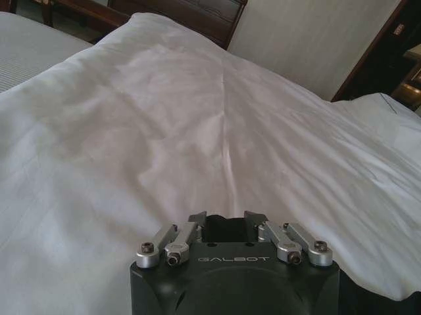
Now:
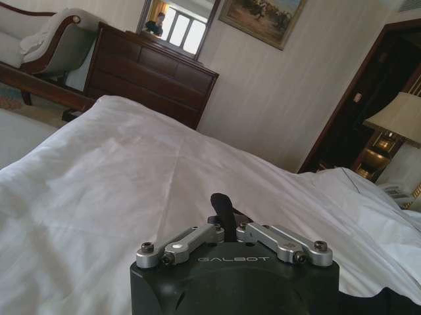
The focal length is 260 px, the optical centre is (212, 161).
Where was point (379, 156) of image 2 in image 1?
[417, 91]
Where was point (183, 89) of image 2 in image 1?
[208, 18]
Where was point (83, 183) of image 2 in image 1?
[147, 71]
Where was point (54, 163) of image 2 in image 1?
[116, 54]
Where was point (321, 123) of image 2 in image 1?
[354, 59]
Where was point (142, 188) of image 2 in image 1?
[199, 81]
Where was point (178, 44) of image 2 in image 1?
out of view
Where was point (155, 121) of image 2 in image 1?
[193, 36]
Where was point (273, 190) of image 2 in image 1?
[312, 106]
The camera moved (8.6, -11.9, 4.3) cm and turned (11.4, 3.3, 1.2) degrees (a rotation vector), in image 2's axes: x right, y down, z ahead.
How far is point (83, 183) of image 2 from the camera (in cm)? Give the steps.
Same point in image 1: (147, 71)
Lens distortion: small
With the camera's turn undone = (147, 71) rotated by (-11.4, -3.3, -1.2) degrees = (133, 126)
Disparity in y = 126 - 183 = -57 px
Pixels from centre = 126 - 161 = -35 px
Depth = (focal length * move down - pixels from centre * move ahead) / disparity = (260 * (-11.9) - (-35) * 4.3) / (-57) = (-3094 - (-150.5)) / (-57) = -2943.5 / (-57) = 51.6 cm
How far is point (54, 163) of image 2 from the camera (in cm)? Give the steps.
Same point in image 1: (116, 54)
Lens distortion: small
With the camera's turn undone = (116, 54) rotated by (-11.4, -3.3, -1.2) degrees = (103, 111)
Disparity in y = 111 - 163 = -52 px
Pixels from centre = 111 - 161 = -50 px
Depth = (focal length * move down - pixels from centre * move ahead) / disparity = (260 * (-11.9) - (-50) * 4.3) / (-52) = (-3094 - (-215)) / (-52) = -2879 / (-52) = 55.4 cm
